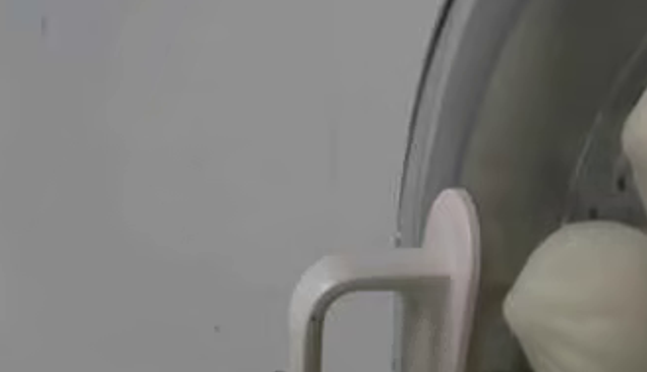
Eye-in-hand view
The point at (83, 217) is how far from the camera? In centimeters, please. It's roughly 47.1 centimeters from the lens.
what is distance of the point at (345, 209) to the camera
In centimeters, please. Close to 49.6 centimeters.
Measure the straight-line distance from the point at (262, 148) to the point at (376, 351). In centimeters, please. The distance is about 18.2 centimeters.
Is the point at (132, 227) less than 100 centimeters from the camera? Yes
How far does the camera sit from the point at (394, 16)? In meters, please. 0.479 meters from the camera.
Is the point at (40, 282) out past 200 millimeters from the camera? Yes
